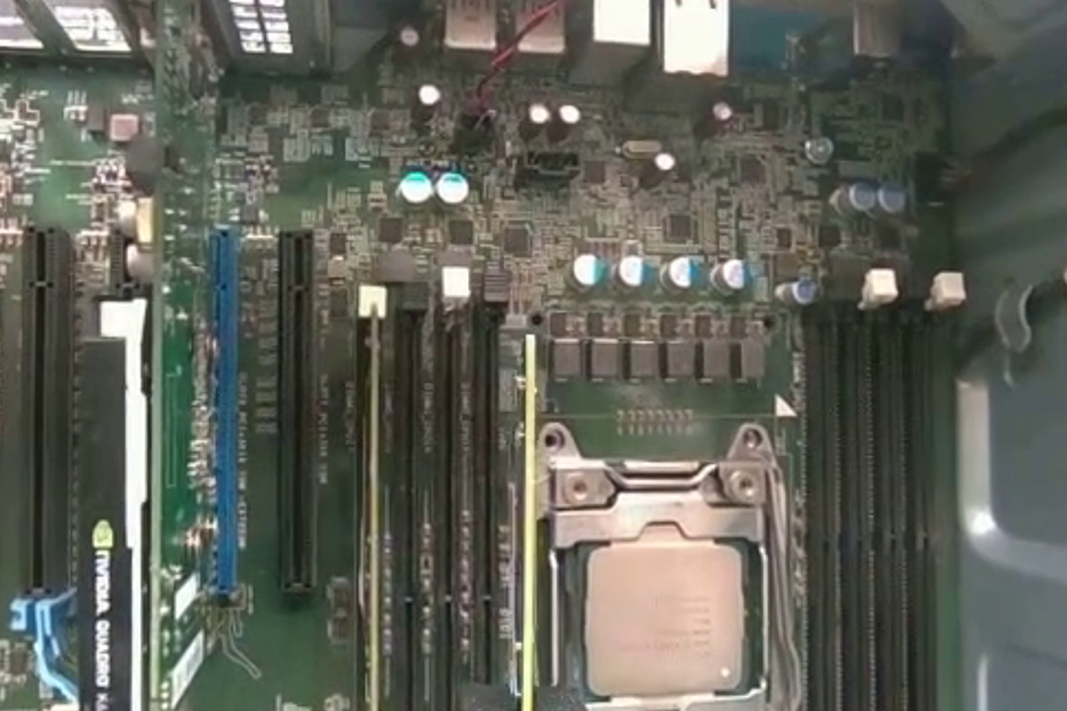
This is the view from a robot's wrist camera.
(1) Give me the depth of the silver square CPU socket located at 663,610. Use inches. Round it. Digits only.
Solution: 9
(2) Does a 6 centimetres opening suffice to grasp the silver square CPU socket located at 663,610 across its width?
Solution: Yes.
